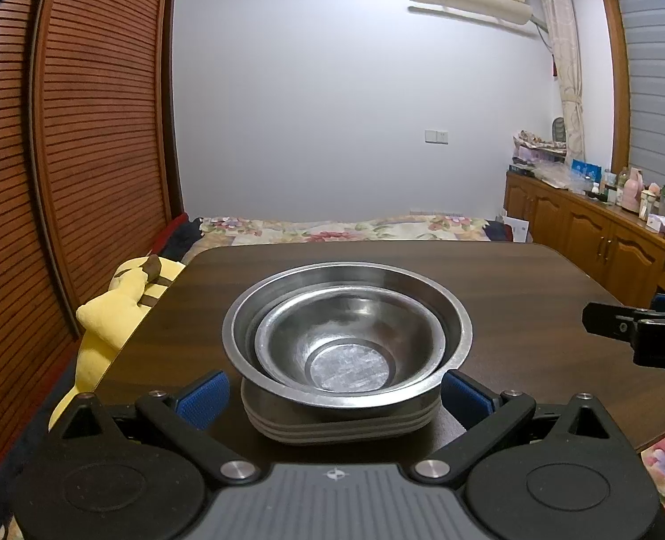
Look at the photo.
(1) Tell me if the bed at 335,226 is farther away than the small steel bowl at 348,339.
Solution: Yep
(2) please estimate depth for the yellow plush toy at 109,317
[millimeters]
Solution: 467 mm from the camera.
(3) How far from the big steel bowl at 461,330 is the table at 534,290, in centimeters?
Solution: Around 29.2 cm.
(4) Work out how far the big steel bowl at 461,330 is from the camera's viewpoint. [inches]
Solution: Maybe 8.0 in.
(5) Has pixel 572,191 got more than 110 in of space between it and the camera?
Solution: Nope
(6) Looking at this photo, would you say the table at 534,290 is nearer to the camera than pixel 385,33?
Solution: Yep
